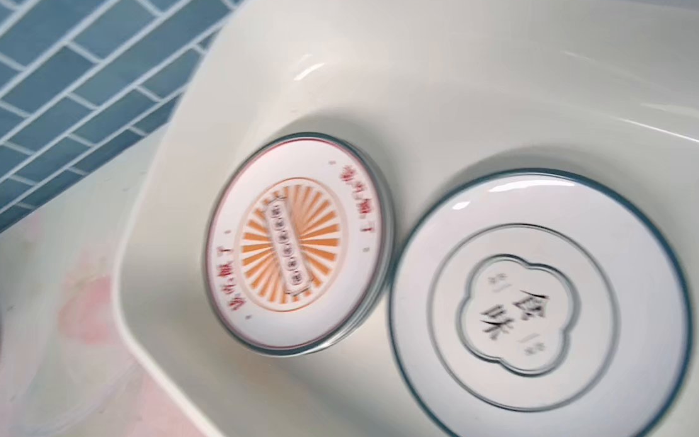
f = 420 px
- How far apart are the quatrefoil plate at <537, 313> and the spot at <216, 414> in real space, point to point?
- 23.3 centimeters.
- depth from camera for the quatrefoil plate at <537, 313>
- 29.5 centimeters.
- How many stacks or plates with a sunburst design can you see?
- I can see one with a sunburst design.
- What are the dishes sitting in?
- A cream-coloured bin.
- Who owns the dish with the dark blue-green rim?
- I can't tell who owns it.
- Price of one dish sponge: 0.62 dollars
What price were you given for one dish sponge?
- The price given for one dish sponge is 0.62 dollars.
